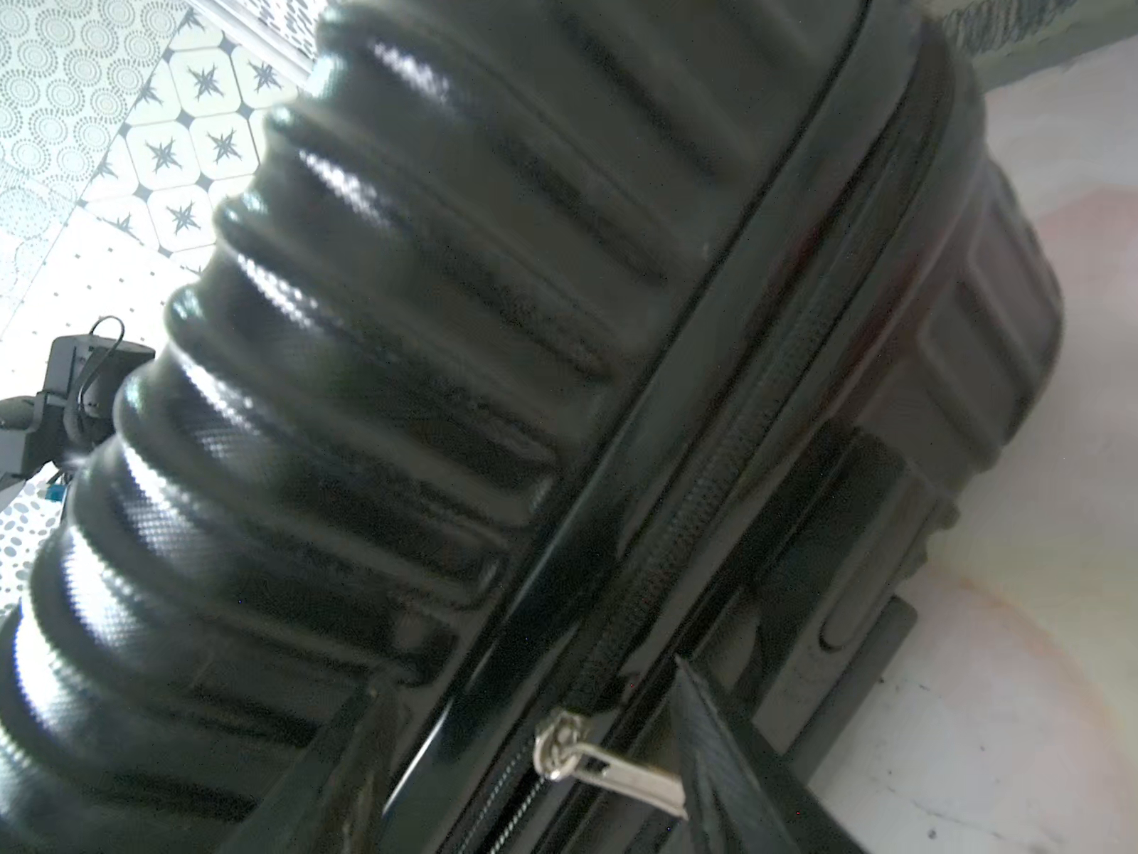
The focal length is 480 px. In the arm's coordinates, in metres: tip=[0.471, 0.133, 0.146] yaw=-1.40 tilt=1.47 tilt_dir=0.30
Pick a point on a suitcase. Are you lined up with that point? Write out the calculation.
Suitcase: pixel (593, 375)
Spot straight below the gripper: (555, 704)
Gap right in the image ≈ 0.046 m
Gap up in the image ≈ 0.028 m
Image right, in the arm's axes = (cos(yaw), sin(yaw)) = (cos(-1.40), sin(-1.40)) = (0.170, -0.985)
Image up, in the arm's axes = (-sin(yaw), cos(yaw)) = (0.985, 0.170)
Move = gap right × image right + gap up × image up = 0.046 × (0.170, -0.985) + 0.028 × (0.985, 0.170) = (0.035, -0.041) m
Target = tip + move = (0.471, 0.133) + (0.035, -0.041) = (0.506, 0.092) m
Length of the move = √(0.035² + (-0.041)²) = 0.054 m
Lined up (within 0.02 m)? 0.054 ≥ 0.02, so no
